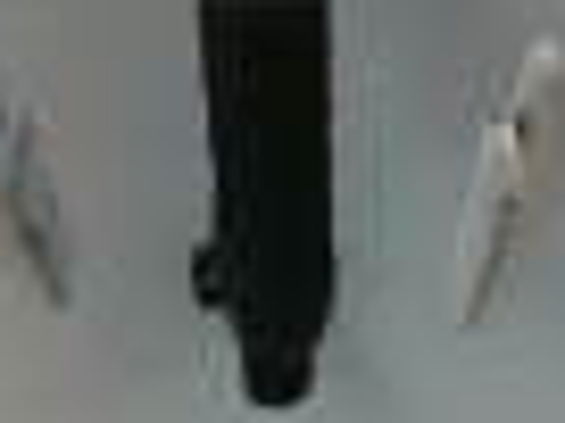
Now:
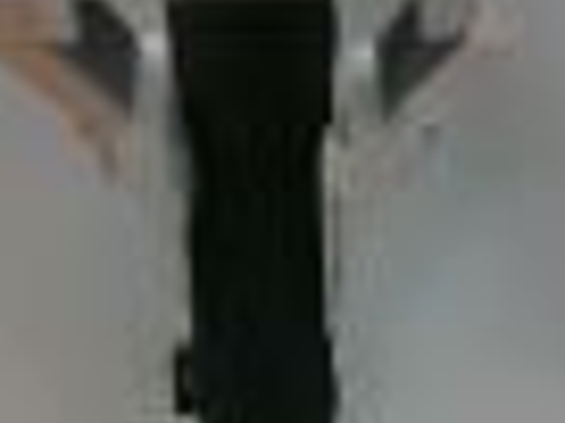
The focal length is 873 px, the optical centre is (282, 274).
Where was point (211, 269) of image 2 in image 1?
[225, 144]
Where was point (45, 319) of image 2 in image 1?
[80, 218]
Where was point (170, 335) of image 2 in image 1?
[189, 232]
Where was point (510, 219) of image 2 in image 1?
[486, 122]
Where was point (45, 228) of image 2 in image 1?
[79, 134]
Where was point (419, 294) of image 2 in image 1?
[407, 192]
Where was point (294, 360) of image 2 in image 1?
[295, 223]
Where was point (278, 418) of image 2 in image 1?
[282, 274]
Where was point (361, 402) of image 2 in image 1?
[357, 293]
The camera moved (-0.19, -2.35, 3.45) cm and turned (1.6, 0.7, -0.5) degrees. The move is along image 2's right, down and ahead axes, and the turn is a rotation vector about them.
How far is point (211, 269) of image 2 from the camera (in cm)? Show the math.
In image 1: (225, 144)
Lens distortion: small
With the camera's turn undone = (225, 144) rotated by (-1.6, -0.7, 0.5) degrees = (216, 168)
Disparity in y = 168 − 269 = -101 px
Pixels from centre = 168 − 274 = -106 px
Depth = (focal length × move down − pixels from centre × move ahead) ÷ disparity = (873 × (-2.35) − (-106) × 3.45) ÷ (-101) = (-2051.55 − (-365.7)) ÷ (-101) = -1685.85 ÷ (-101) = 16.7 cm
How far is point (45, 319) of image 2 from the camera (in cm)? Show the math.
In image 1: (80, 218)
Lens distortion: small
With the camera's turn undone = (80, 218) rotated by (-1.6, -0.7, 0.5) degrees = (69, 241)
Disparity in y = 241 − 319 = -78 px
Pixels from centre = 241 − 274 = -33 px
Depth = (focal length × move down − pixels from centre × move ahead) ÷ disparity = (873 × (-2.35) − (-33) × 3.45) ÷ (-78) = (-2051.55 − (-113.85)) ÷ (-78) = -1937.7 ÷ (-78) = 24.8 cm
